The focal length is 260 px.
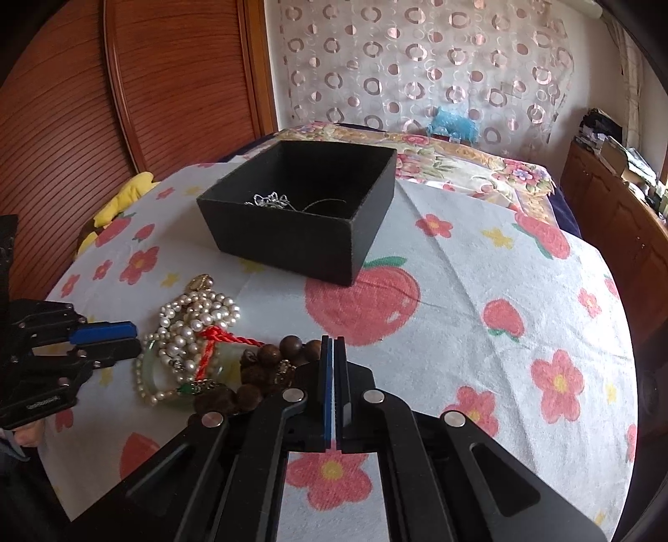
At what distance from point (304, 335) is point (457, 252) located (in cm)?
14.0

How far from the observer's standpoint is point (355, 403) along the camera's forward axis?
0.261 ft

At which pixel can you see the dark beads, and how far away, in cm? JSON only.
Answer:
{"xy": [266, 362], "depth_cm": 13.0}

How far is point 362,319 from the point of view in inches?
6.35

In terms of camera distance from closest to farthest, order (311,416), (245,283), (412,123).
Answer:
(311,416)
(245,283)
(412,123)

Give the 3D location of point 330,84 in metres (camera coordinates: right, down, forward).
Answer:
(-0.021, -1.576, 1.621)

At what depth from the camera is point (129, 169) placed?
0.63m

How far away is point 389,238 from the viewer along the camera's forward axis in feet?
0.69

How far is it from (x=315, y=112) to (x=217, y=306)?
7.317 feet

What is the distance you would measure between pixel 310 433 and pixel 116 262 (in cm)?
30.2

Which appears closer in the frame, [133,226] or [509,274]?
[509,274]

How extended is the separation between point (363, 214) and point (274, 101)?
2.37 meters

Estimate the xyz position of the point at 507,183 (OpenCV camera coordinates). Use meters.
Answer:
(0.749, -0.419, 0.857)

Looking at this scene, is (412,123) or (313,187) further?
(412,123)

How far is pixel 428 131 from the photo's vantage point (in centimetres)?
160.5

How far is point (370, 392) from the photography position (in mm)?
79

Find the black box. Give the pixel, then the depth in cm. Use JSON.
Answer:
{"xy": [292, 237], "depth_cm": 16.1}

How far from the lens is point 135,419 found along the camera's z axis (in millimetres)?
115

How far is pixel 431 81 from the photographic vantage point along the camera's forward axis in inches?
52.73
